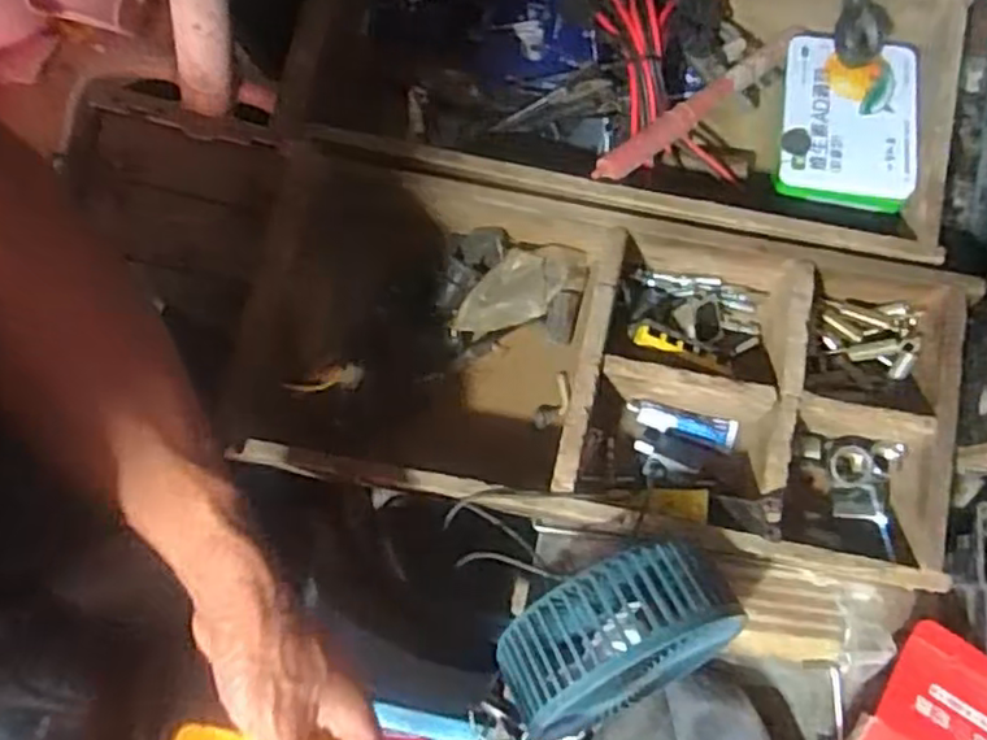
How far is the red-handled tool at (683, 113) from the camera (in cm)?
69.7
